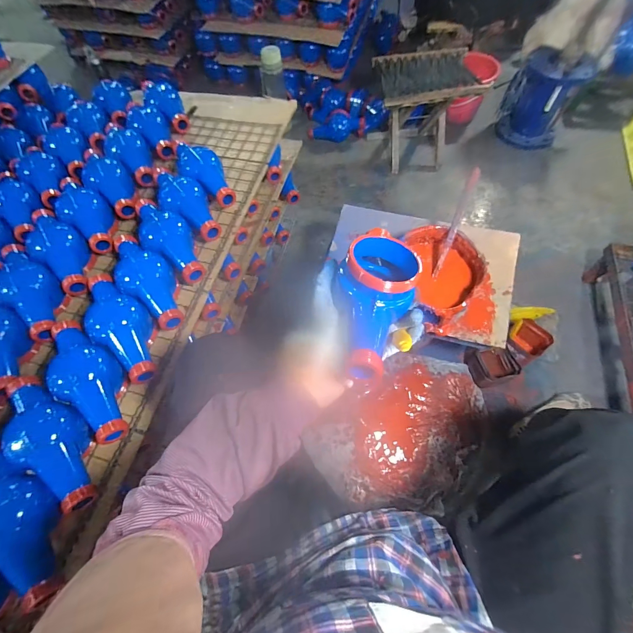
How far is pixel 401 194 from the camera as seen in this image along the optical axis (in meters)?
1.10

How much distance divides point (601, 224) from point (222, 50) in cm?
154.5

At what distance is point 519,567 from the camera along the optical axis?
34.6 centimetres

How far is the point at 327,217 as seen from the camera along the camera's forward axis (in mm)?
1084

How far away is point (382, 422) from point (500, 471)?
0.28m

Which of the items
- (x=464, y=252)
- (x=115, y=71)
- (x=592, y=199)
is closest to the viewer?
(x=464, y=252)

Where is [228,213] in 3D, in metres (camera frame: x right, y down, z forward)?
(-0.193, -0.226, 0.710)

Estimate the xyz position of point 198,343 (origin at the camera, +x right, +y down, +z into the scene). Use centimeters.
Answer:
(-24.2, 5.7, 66.5)

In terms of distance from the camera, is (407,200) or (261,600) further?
(407,200)

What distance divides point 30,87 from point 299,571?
1.26 meters

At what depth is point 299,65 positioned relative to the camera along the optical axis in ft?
4.22

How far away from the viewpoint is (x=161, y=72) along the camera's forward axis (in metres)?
1.41

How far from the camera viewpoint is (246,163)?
78.6 centimetres

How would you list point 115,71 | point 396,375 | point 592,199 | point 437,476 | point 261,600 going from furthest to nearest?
point 115,71 > point 592,199 > point 396,375 > point 437,476 > point 261,600

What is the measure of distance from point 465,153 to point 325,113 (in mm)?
535

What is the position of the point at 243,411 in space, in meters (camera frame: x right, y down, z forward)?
(-0.074, 0.096, 0.326)

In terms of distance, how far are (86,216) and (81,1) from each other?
117.9cm

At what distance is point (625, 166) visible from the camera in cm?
108.1

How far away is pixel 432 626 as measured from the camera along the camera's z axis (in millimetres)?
221

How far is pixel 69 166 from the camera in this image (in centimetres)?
69.4

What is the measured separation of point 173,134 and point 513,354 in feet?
3.22

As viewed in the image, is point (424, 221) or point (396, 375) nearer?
point (424, 221)
